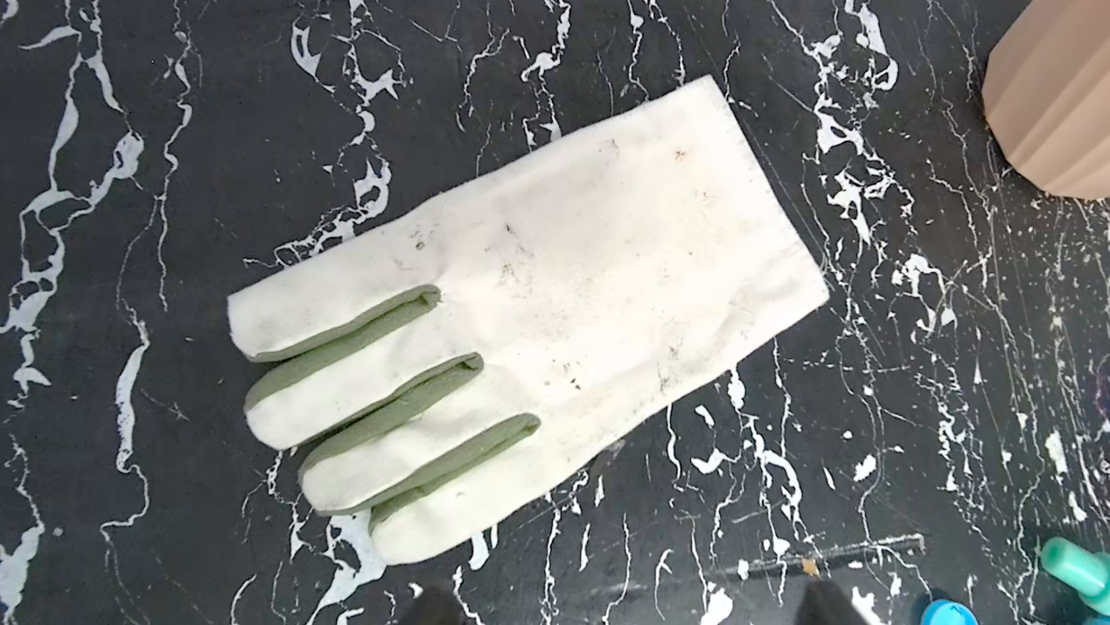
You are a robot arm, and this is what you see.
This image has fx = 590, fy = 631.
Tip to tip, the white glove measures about 247 millimetres.
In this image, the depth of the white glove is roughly 278 millimetres.
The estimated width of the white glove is 133 millimetres.
